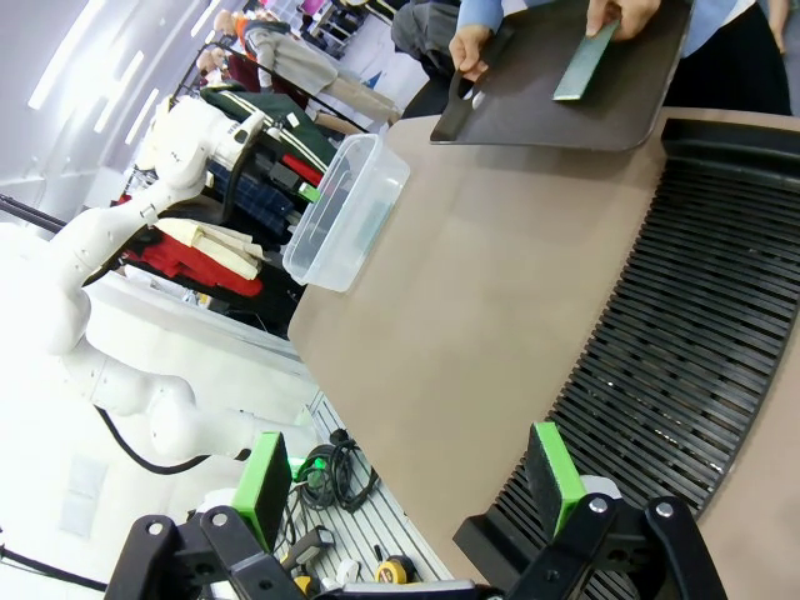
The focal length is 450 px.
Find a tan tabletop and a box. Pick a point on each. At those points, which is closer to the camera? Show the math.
Tan tabletop: pixel (500, 274), depth ~ 57.5 cm
Box: pixel (344, 213), depth ~ 81.6 cm
Depths: 57.5 < 81.6
Closer: tan tabletop
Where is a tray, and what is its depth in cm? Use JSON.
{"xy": [563, 113], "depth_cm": 47.8}
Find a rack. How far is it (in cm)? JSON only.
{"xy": [700, 339], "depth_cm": 31.7}
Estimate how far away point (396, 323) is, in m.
0.726
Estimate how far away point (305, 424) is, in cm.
116.4
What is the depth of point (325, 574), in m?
0.829
